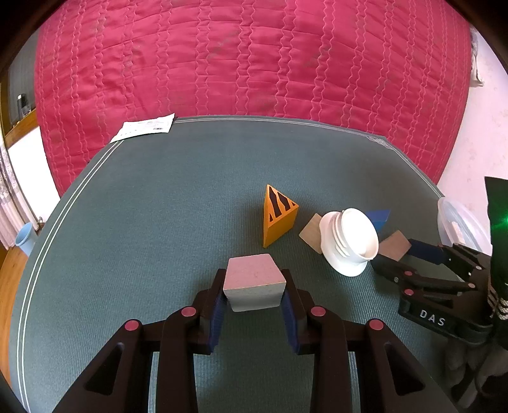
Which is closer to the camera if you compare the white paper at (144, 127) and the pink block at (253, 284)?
The pink block

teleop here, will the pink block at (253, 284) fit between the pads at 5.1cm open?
Yes

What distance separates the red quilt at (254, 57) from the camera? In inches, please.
14in

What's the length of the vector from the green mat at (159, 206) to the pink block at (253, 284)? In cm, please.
16cm

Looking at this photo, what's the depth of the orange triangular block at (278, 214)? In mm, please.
161mm

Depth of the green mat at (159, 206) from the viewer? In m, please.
0.20m

